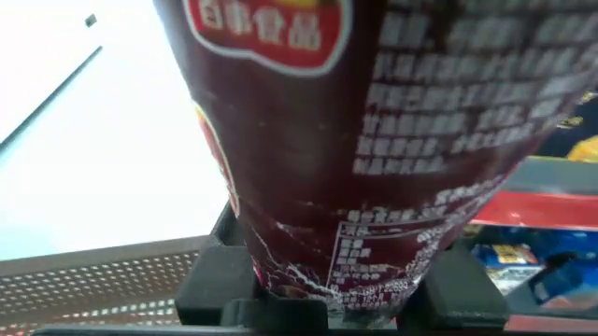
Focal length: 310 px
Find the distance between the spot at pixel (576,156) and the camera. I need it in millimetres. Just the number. 365
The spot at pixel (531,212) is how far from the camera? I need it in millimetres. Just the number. 340
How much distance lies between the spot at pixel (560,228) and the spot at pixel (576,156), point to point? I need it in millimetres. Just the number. 95
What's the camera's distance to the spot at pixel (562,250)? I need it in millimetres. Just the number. 380
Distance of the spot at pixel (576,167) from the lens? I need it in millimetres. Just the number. 363
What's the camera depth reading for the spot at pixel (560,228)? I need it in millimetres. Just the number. 342
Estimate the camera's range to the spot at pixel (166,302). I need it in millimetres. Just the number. 387
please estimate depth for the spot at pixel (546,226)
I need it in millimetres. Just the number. 341
